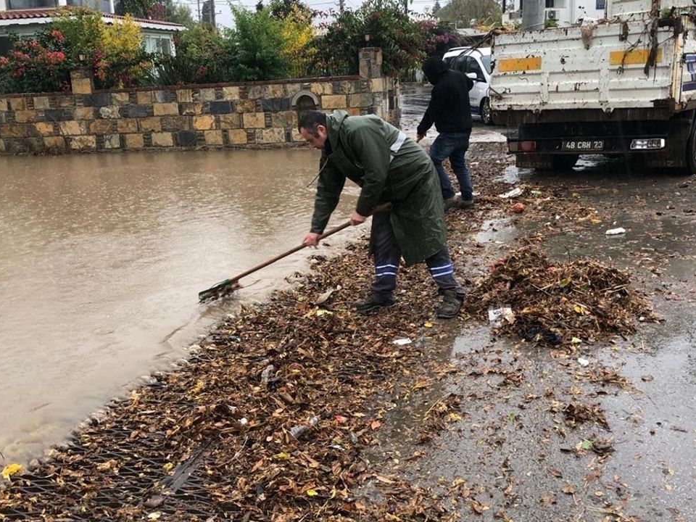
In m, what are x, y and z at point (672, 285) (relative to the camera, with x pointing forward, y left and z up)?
(5.68, -2.38, -0.18)

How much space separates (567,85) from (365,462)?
7.16 meters

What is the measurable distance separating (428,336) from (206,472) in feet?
6.57

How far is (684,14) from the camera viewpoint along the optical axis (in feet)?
29.4

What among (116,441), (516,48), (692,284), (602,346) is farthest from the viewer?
(516,48)

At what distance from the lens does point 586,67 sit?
924 centimetres

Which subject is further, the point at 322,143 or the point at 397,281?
the point at 397,281

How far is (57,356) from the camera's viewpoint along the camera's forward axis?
16.5 ft

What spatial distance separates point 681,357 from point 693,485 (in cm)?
138

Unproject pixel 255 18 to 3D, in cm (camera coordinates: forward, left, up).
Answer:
(1600, 197, 516)

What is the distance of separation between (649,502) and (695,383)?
1244 mm

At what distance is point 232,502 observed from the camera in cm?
316

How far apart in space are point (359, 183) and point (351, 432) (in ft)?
6.70

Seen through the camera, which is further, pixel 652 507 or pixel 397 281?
pixel 397 281

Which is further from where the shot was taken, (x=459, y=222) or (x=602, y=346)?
(x=459, y=222)

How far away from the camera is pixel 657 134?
31.2 ft

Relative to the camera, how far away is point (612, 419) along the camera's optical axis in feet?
12.4

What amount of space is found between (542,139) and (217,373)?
22.0ft

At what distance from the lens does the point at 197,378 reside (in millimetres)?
4534

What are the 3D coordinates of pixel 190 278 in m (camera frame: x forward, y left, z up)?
(6.73, 1.42, -0.15)

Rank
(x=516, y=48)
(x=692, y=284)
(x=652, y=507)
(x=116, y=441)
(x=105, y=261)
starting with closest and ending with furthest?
(x=652, y=507) → (x=116, y=441) → (x=692, y=284) → (x=105, y=261) → (x=516, y=48)

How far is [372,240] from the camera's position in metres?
5.56

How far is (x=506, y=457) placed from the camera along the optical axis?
11.4ft
